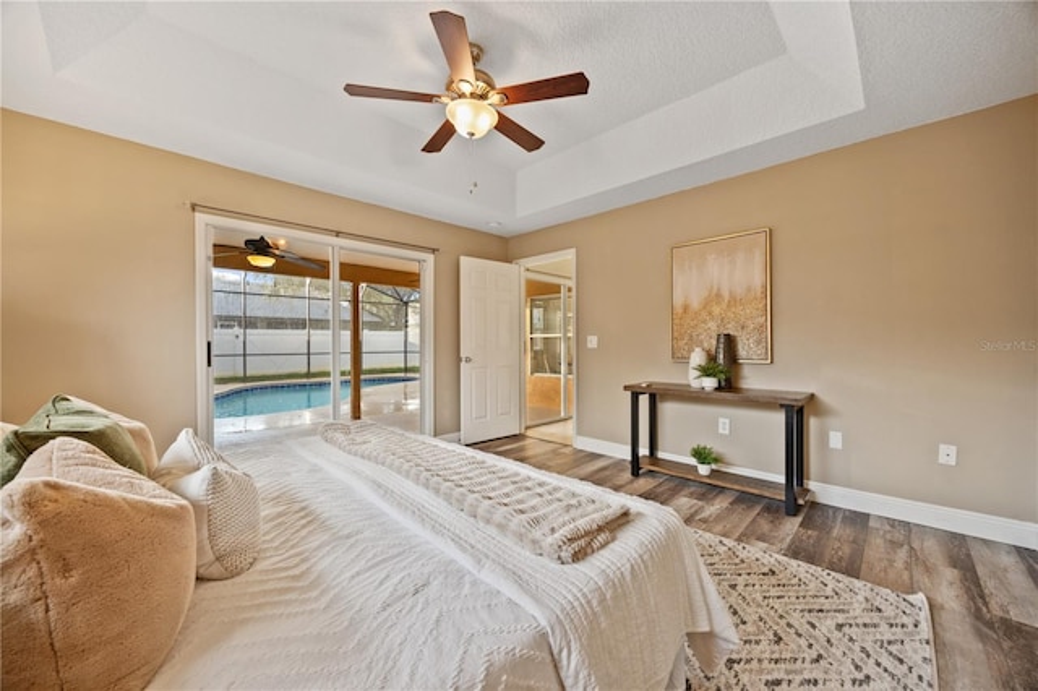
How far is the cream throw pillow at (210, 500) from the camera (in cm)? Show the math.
Opposite edges: (182, 430), (244, 572)
Real size ~ 37.3 cm
Size in the image = sqrt((244 - 182)**2 + (572 - 430)**2) = 155 px
Focal length ~ 400 px
Depth = focal length * real size / size in the image = 400 * 37.3 / 155 = 96.3 cm
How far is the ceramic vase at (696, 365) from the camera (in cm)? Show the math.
Opposite edges: (701, 347), (691, 387)
Real size ~ 33.3 cm
Size in the image = sqrt((701 - 691)**2 + (387 - 347)**2) = 41 px
Depth = focal length * real size / size in the image = 400 * 33.3 / 41 = 324.9 cm
